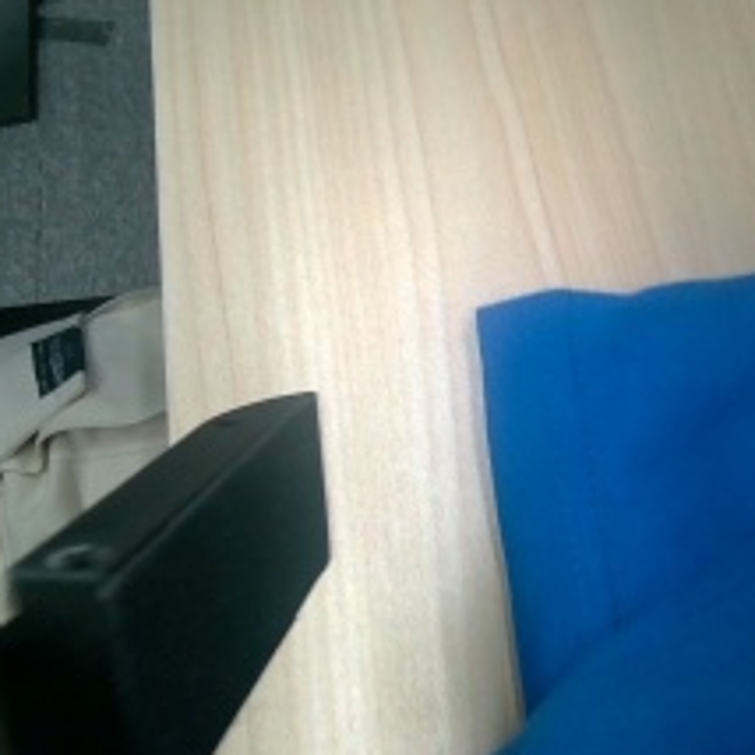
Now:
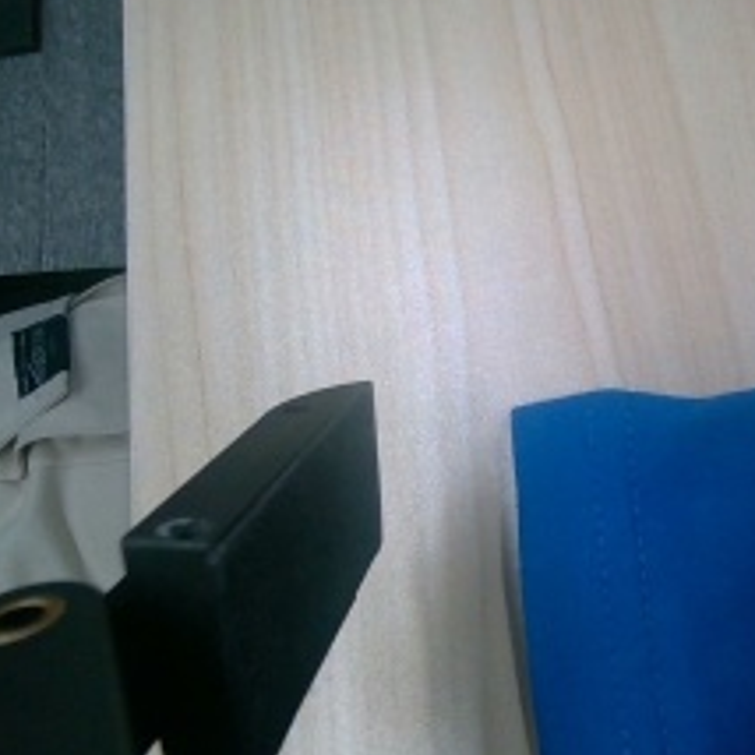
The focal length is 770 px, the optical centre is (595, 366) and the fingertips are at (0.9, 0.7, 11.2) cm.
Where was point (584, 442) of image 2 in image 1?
[536, 329]
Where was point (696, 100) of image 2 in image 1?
[620, 70]
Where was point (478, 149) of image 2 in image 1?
[445, 119]
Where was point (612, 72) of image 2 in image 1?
[551, 52]
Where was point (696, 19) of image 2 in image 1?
[619, 8]
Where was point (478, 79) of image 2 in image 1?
[443, 64]
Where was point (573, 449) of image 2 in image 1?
[527, 335]
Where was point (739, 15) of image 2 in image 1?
[653, 4]
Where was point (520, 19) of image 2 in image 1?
[476, 16]
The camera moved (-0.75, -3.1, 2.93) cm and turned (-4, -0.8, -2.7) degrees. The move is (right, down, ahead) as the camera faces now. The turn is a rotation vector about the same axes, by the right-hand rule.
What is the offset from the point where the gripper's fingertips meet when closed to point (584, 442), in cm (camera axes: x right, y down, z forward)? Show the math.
Match in image 1: (536, 329)
Lens distortion: small
With the camera's turn undone = (536, 329) rotated by (4, 0.8, 2.7) degrees = (550, 272)
Shift in y = 272 − 442 = -170 px
Pixels from centre = 272 − 366 = -94 px
Depth = (focal length × move down − pixels from centre × move ahead) / shift = (770 × (-3.1) − (-94) × 2.93) / (-170) = (-2387 − (-275.42)) / (-170) = -2111.58 / (-170) = 12.4 cm
Right of the camera = (x − centre x) × depth / focal length = (584 − 595) × 12.4 / 770 = -0.2 cm
Down from the camera = (y − centre y) × depth / focal length = (442 − 366) × 12.4 / 770 = 1.2 cm
From the fingertips = (right, down, depth) − fingertips = (-0.2, 1.2, 12.4) − (0.9, 0.7, 11.2) = (-1.1, 0.5, 1.2) cm
Is that point where the fingertips would close? maybe
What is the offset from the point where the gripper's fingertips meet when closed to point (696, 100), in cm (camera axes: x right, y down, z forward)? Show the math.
Match in image 1: (620, 70)
Lens distortion: small
With the camera's turn undone = (620, 70) rotated by (4, 0.8, 2.7) degrees = (647, 8)
Shift in y = 8 − 100 = -92 px
Pixels from centre = 8 − 366 = -358 px
Depth = (focal length × move down − pixels from centre × move ahead) / shift = (770 × (-3.1) − (-358) × 2.93) / (-92) = (-2387 − (-1048.94)) / (-92) = -1338.06 / (-92) = 14.5 cm
Right of the camera = (x − centre x) × depth / focal length = (696 − 595) × 14.5 / 770 = 1.9 cm
Down from the camera = (y − centre y) × depth / focal length = (100 − 366) × 14.5 / 770 = -5.0 cm
From the fingertips = (right, down, depth) − fingertips = (1.9, -5.0, 14.5) − (0.9, 0.7, 11.2) = (1.0, -5.7, 3.3) cm
Is that point where the fingertips would close? no
